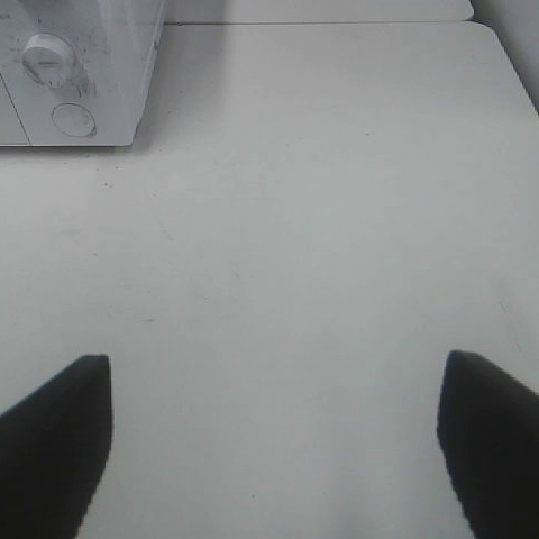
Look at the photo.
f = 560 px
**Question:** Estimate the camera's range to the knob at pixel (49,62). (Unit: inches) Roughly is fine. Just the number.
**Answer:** 17

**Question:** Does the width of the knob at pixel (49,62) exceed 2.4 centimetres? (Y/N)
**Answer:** Y

